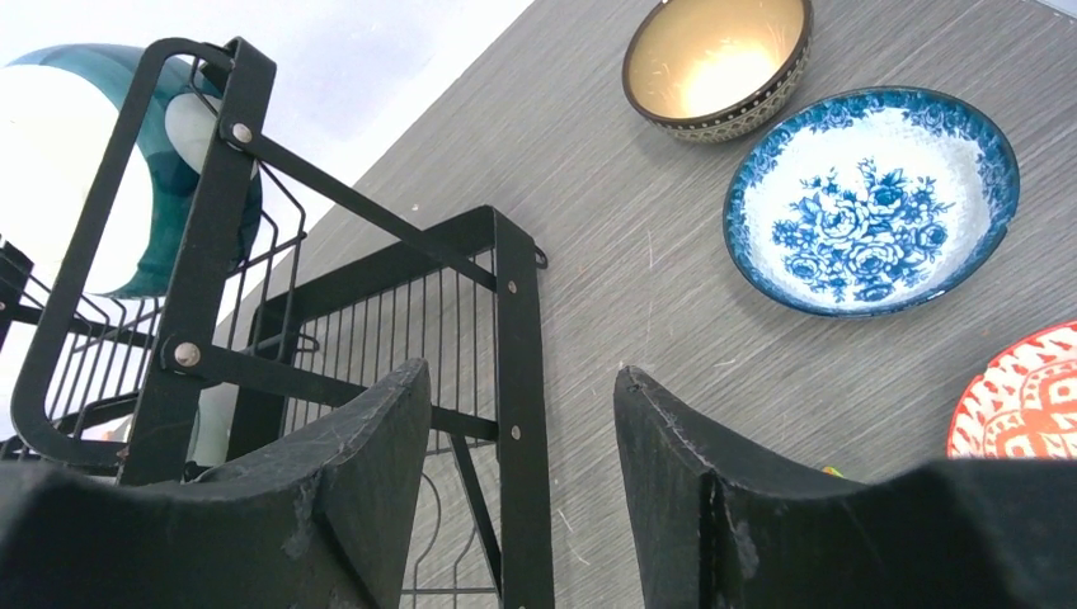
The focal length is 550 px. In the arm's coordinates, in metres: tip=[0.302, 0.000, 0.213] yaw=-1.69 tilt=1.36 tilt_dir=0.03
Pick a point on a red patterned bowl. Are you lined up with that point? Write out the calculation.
Red patterned bowl: pixel (1023, 400)
Where the gripper would land if it went straight down: (735, 471)
Offset right in the image ≈ 0.121 m
Offset up in the image ≈ 0.008 m
Image right, in the arm's axes = (cos(yaw), sin(yaw)) = (cos(-1.69), sin(-1.69)) = (-0.119, -0.993)
Image up, in the arm's axes = (-sin(yaw), cos(yaw)) = (0.993, -0.119)
Move = offset right * image right + offset up * image up = 0.121 * (-0.119, -0.993) + 0.008 * (0.993, -0.119) = (-0.006, -0.121) m
New position = tip + move = (0.302, 0.000) + (-0.006, -0.121) = (0.296, -0.121) m
Length of the move = sqrt((-0.006)^2 + (-0.121)^2) = 0.121 m
Lined up (within 0.02 m)? 0.121 >= 0.02, so no
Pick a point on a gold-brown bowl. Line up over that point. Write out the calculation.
Gold-brown bowl: pixel (718, 57)
Where the gripper would land if it went straight down: (735, 471)
Offset right in the image ≈ 0.039 m, after correcting for the viewing angle (in raw pixels, the point is left of the landing spot)
Offset up in the image ≈ 0.255 m
Image right, in the arm's axes = (cos(yaw), sin(yaw)) = (cos(-1.69), sin(-1.69)) = (-0.119, -0.993)
Image up, in the arm's axes = (-sin(yaw), cos(yaw)) = (0.993, -0.119)
Move = offset right * image right + offset up * image up = 0.039 * (-0.119, -0.993) + 0.255 * (0.993, -0.119) = (0.249, -0.069) m
New position = tip + move = (0.302, 0.000) + (0.249, -0.069) = (0.551, -0.069) m
Length of the move = sqrt(0.249^2 + (-0.069)^2) = 0.258 m
Lined up already (within 0.02 m)? 0.258 >= 0.02, so no
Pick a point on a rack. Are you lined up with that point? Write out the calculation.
Rack: pixel (515, 319)
Where the gripper would land if it went straight down: (735, 471)
Offset right in the image ≈ -0.114 m
Offset up in the image ≈ 0.101 m
Image right, in the arm's axes = (cos(yaw), sin(yaw)) = (cos(-1.69), sin(-1.69)) = (-0.119, -0.993)
Image up, in the arm's axes = (-sin(yaw), cos(yaw)) = (0.993, -0.119)
Move = offset right * image right + offset up * image up = -0.114 * (-0.119, -0.993) + 0.101 * (0.993, -0.119) = (0.114, 0.101) m
New position = tip + move = (0.302, 0.000) + (0.114, 0.101) = (0.416, 0.101) m
Length of the move = sqrt(0.114^2 + 0.101^2) = 0.152 m
Lined up (within 0.02 m)? 0.152 >= 0.02, so no
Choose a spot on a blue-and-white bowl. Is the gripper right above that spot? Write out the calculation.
Blue-and-white bowl: pixel (871, 196)
Where the gripper would land if it went straight down: (735, 471)
Offset right in the image ≈ 0.097 m
Offset up in the image ≈ 0.131 m
Image right, in the arm's axes = (cos(yaw), sin(yaw)) = (cos(-1.69), sin(-1.69)) = (-0.119, -0.993)
Image up, in the arm's axes = (-sin(yaw), cos(yaw)) = (0.993, -0.119)
Move = offset right * image right + offset up * image up = 0.097 * (-0.119, -0.993) + 0.131 * (0.993, -0.119) = (0.119, -0.112) m
New position = tip + move = (0.302, 0.000) + (0.119, -0.112) = (0.421, -0.112) m
Length of the move = sqrt(0.119^2 + (-0.112)^2) = 0.163 m
Lined up (within 0.02 m)? 0.163 >= 0.02, so no
